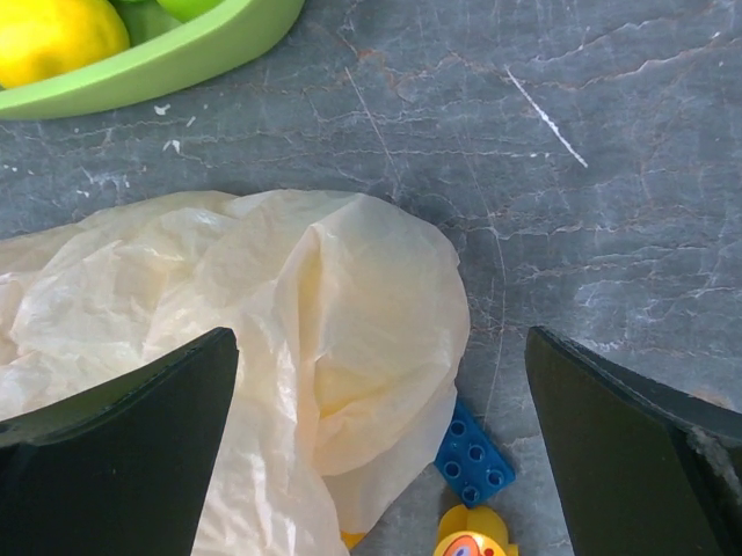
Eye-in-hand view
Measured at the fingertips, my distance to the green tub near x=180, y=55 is 0.173 metres.
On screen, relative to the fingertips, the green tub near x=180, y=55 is higher.
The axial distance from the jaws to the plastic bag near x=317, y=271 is 0.058 metres.
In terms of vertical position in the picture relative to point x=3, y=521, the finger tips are further up.
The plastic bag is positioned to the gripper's left.
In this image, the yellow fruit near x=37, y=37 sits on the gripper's left.
